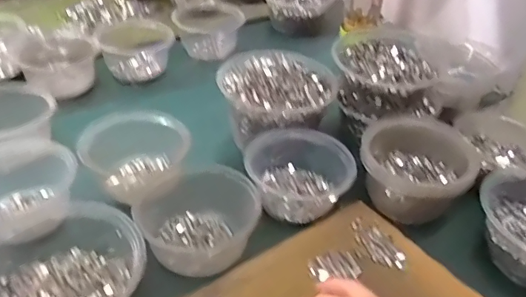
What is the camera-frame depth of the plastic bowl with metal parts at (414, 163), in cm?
53.0
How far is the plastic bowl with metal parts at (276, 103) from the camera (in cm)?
61.4
